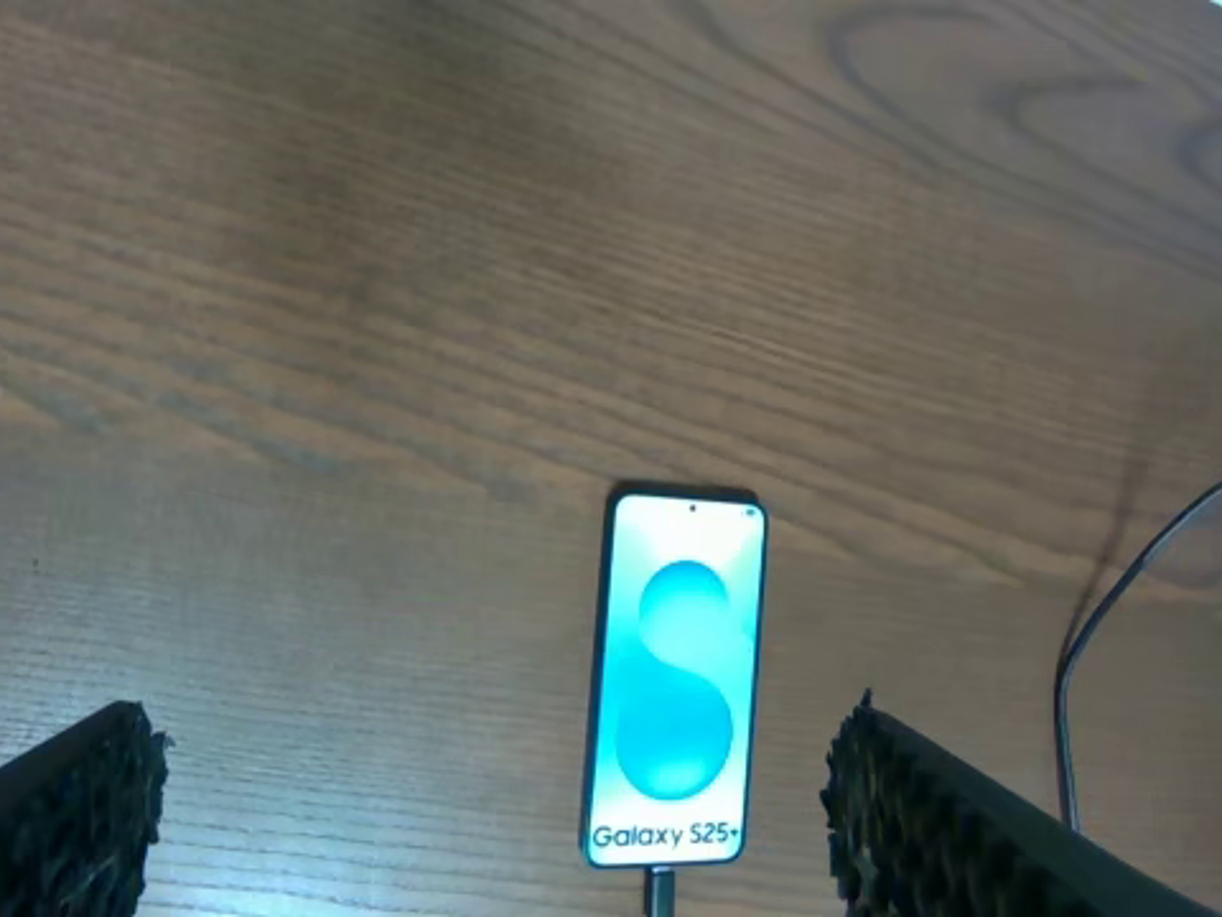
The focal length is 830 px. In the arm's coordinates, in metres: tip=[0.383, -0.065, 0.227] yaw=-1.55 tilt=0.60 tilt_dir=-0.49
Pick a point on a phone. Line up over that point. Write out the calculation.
Phone: pixel (686, 533)
Where the gripper would land: (305, 580)
Offset right in the picture ≈ 0.157 m
Offset up in the picture ≈ 0.018 m
Picture right, in the arm's axes = (cos(yaw), sin(yaw)) = (cos(-1.55), sin(-1.55)) = (0.021, -1.000)
Picture up, in the arm's axes = (-sin(yaw), cos(yaw)) = (1.000, 0.021)
Move = offset right × picture right + offset up × picture up = 0.157 × (0.021, -1.000) + 0.018 × (1.000, 0.021) = (0.021, -0.157) m
New position = tip + move = (0.383, -0.065) + (0.021, -0.157) = (0.404, -0.222) m
Distance to move = √(0.021² + (-0.157)²) = 0.158 m
Lined up before moving (within 0.02 m)? 0.158 ≥ 0.02, so no
